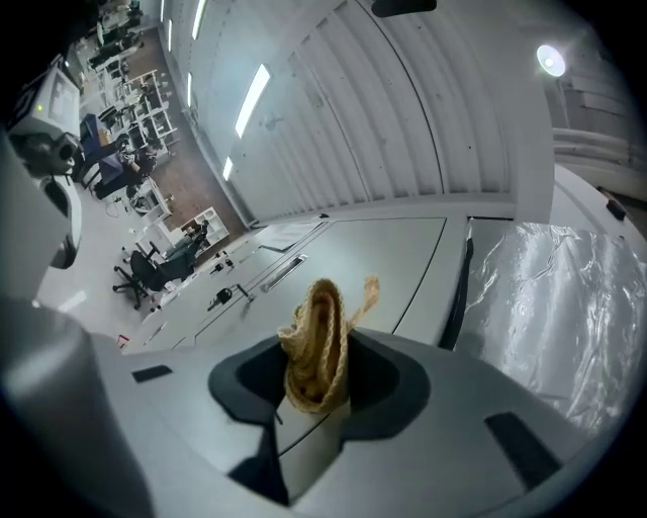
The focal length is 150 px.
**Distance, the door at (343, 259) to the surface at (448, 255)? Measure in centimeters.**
about 14.5 cm

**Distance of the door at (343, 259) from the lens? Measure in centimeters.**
about 23.9 cm

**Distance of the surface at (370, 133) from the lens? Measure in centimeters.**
about 106.3 cm

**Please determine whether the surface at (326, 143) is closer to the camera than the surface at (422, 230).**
no

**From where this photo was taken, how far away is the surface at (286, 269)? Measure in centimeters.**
about 29.5 cm

